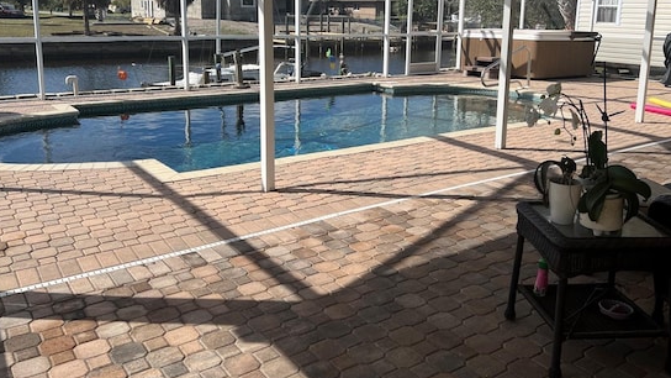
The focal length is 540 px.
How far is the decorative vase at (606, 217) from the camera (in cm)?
227.7
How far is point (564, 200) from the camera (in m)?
2.453
